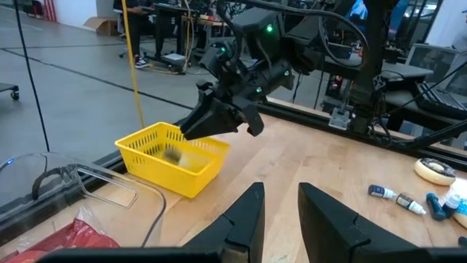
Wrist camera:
Answer: to be horizontally centred in the photo, the red popcorn packet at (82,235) moves right.
Vertical direction in the photo, the yellow basket at (183,178) to the red popcorn packet: down.
From the camera's view, relative to the red popcorn packet, the yellow basket at (183,178) is on the right.
